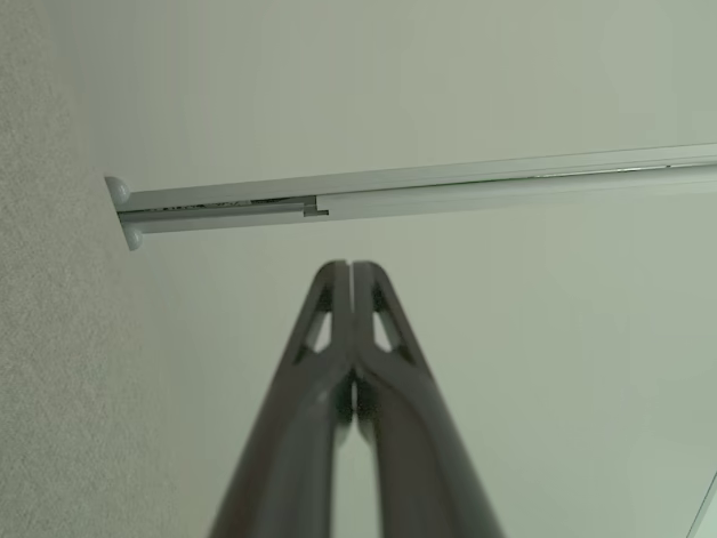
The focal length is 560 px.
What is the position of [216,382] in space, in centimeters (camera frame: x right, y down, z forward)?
(-23.0, 18.0, 94.2)

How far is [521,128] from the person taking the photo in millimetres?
683

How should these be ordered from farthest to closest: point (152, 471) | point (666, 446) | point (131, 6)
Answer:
point (666, 446) > point (131, 6) > point (152, 471)

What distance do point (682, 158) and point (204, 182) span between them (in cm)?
60.4

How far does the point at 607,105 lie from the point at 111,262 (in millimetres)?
580

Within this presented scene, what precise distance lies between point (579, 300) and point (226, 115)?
1.833ft

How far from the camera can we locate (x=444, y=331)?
0.875m

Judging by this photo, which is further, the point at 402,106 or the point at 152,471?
the point at 402,106

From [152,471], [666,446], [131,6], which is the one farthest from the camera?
[666,446]

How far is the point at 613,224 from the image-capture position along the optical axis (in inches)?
29.94

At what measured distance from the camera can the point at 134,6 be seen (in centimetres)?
58.9

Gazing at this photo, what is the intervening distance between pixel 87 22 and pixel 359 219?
401 millimetres

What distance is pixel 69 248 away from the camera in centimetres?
30.4

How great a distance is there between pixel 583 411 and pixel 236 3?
82.3 centimetres

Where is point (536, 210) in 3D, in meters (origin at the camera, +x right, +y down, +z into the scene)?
(0.235, -0.078, 0.751)

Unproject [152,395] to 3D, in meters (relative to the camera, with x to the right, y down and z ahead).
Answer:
(-0.149, 0.090, 0.422)

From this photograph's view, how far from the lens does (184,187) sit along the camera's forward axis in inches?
28.66

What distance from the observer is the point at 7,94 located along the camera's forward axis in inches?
9.93

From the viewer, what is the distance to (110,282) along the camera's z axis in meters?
0.358

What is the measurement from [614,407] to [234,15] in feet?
2.752

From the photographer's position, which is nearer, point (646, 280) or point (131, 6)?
point (131, 6)

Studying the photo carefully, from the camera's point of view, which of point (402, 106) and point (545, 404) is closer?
point (402, 106)

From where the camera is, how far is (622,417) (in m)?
0.980
